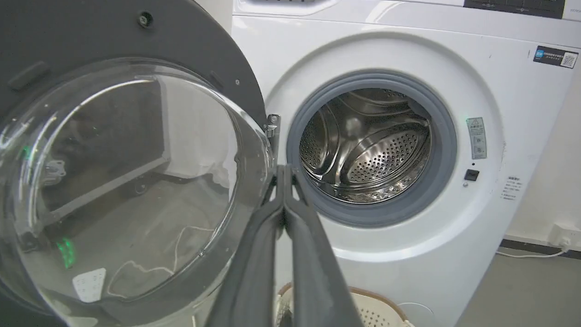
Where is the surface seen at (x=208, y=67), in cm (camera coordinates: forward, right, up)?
(28.8, -10.7, 12.5)

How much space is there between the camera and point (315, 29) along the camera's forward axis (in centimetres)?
39.5

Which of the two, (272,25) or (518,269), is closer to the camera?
(272,25)

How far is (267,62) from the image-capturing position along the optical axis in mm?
430

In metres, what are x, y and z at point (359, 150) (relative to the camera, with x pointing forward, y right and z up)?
(0.828, 0.253, 0.048)

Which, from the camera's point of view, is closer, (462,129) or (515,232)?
(462,129)

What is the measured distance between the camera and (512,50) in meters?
0.340

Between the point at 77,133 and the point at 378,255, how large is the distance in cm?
56.8

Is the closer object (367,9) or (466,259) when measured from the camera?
(367,9)

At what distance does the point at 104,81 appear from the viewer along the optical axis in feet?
0.648

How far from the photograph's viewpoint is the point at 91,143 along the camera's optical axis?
0.202 meters

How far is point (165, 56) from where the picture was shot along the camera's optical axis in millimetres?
242

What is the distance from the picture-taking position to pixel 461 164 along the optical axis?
0.428 metres

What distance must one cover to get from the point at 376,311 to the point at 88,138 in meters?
0.640

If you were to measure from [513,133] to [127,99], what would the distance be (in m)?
0.571

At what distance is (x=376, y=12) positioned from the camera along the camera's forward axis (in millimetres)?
369

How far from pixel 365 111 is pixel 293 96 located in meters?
0.399

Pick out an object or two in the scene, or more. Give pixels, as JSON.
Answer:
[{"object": "clear glass bowl", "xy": [125, 182]}]
